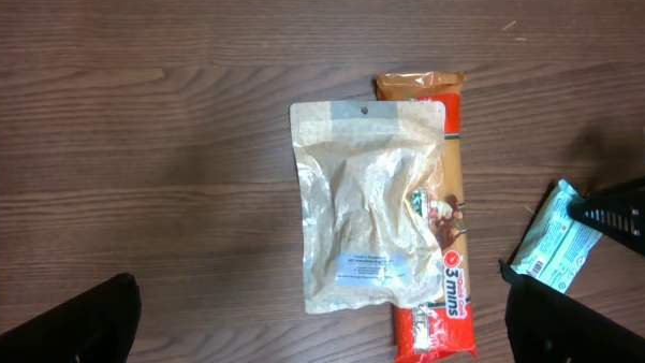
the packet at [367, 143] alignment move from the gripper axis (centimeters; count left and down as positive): (-5.2, 6.6)
